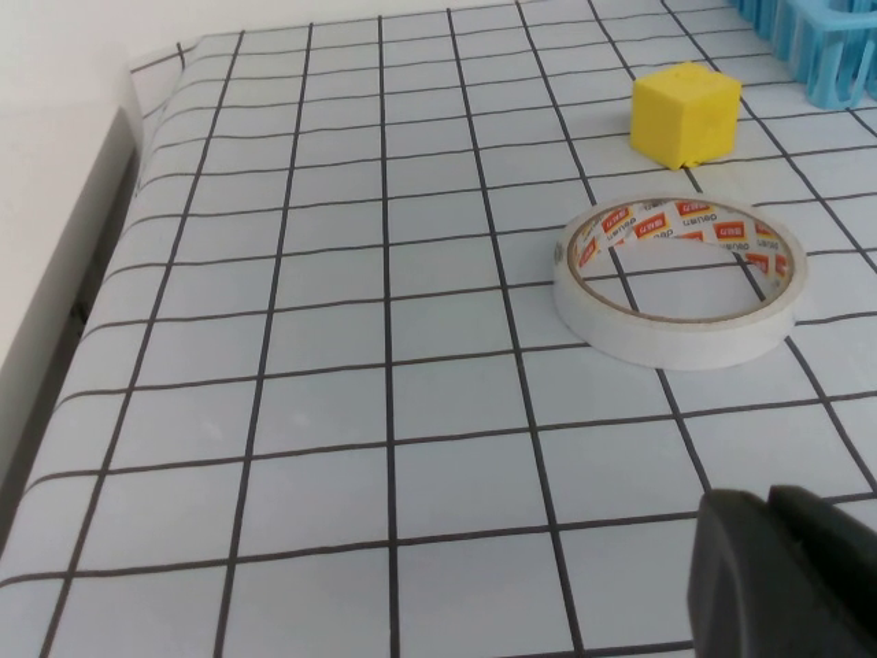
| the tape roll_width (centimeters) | 9 |
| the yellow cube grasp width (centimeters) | 5 |
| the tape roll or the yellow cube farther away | yellow cube |
